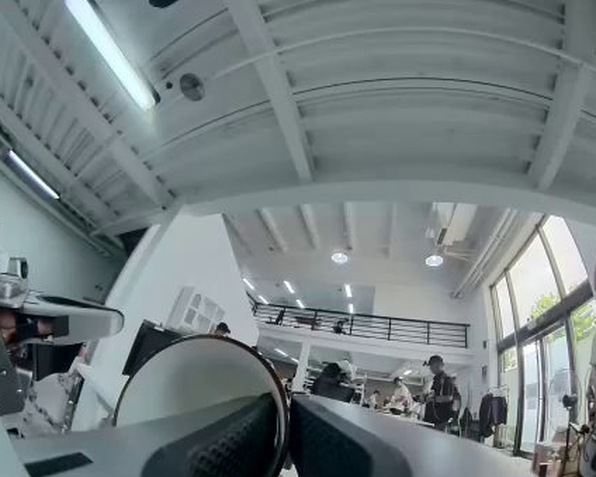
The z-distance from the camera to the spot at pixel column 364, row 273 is 7.440 metres.
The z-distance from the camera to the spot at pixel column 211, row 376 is 0.104 metres.
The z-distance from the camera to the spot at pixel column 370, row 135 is 1.611 metres.
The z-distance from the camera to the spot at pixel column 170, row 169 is 2.262 metres.
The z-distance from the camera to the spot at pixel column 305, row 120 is 1.635 metres.
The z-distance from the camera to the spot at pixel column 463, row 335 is 5.275 metres.
